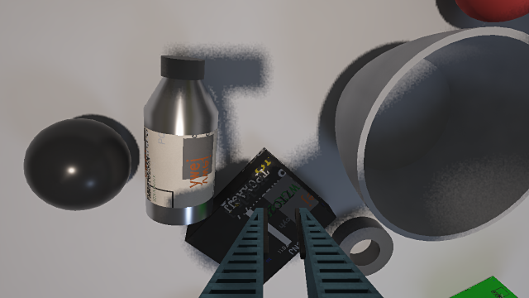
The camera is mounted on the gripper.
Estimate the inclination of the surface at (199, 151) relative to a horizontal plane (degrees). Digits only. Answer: 34
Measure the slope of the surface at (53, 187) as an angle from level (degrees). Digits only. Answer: 9
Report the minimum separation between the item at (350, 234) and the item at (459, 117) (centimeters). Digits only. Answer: 4.6
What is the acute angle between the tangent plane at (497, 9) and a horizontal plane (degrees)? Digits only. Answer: 64
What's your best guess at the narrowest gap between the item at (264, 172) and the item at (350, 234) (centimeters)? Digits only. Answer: 2.9
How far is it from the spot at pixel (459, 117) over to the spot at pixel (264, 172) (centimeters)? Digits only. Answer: 18.0
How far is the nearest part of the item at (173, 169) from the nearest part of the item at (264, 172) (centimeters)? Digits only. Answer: 0.4
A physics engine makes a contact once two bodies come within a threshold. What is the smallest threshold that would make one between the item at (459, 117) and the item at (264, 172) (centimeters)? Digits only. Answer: 3.8
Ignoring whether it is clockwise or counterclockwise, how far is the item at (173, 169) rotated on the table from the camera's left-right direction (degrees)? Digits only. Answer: 84
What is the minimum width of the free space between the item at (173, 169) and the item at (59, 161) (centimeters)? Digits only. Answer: 1.0
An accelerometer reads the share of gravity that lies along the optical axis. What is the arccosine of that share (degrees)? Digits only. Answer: 21
